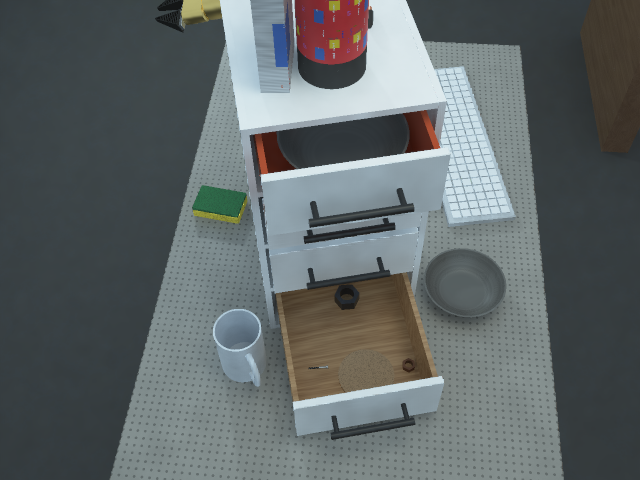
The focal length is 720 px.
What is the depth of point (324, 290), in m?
1.295
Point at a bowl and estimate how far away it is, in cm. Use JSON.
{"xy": [465, 282], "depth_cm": 131.0}
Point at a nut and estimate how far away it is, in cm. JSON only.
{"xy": [349, 291], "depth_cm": 128.0}
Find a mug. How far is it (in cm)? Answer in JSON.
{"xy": [239, 336], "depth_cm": 122.9}
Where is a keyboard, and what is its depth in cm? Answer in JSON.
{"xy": [469, 158], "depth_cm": 146.8}
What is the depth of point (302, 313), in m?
1.268
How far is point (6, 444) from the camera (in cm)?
198.2
